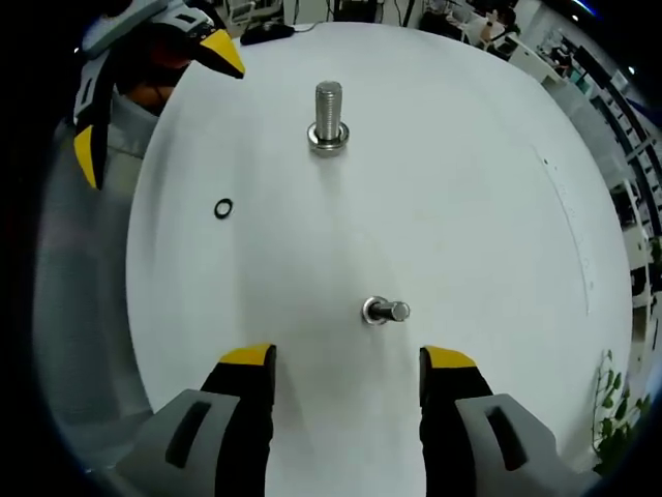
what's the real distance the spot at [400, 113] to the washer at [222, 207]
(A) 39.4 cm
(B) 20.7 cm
B
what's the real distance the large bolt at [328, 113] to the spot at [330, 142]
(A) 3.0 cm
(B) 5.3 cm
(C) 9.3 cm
A
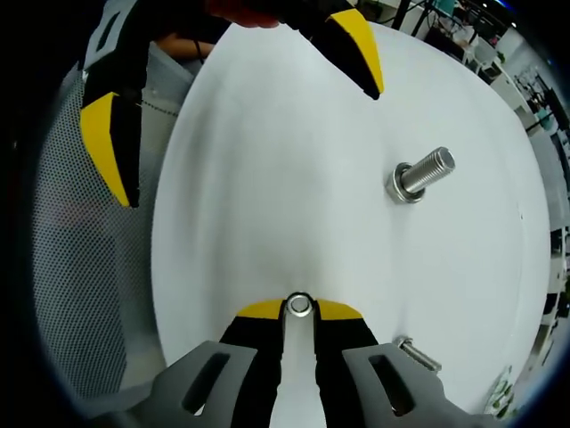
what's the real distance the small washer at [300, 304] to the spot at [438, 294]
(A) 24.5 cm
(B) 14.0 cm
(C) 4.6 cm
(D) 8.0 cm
B
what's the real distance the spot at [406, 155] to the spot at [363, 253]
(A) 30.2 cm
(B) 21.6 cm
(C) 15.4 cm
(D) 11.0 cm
D
